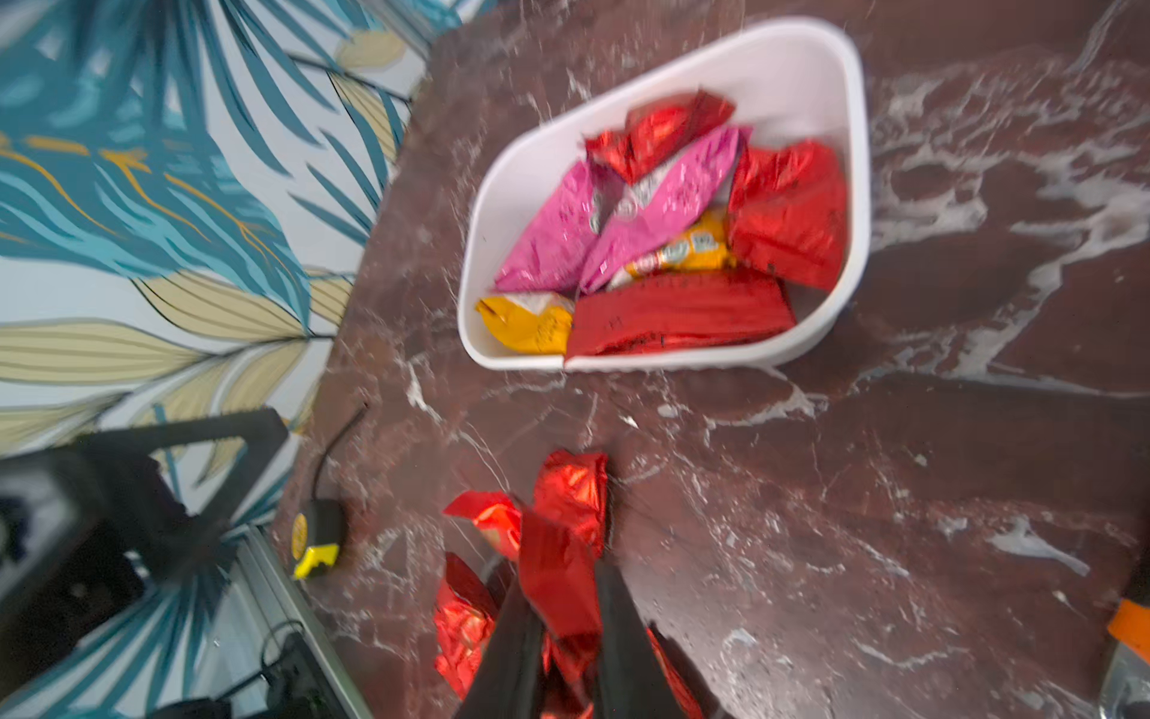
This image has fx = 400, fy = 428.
[request] If one were laid flat on top of the other, which could completely hide the other from above, the white storage box at (784,68) or the red tea bag at (672,121)?
[reply] The white storage box
[request] Which side of the frame should the arm head for if it wants to touch the white storage box at (784,68): right or left?
[reply] Right
[request] False or true: the white storage box at (784,68) is not larger than the red tea bag at (672,121) in real life?
[reply] False
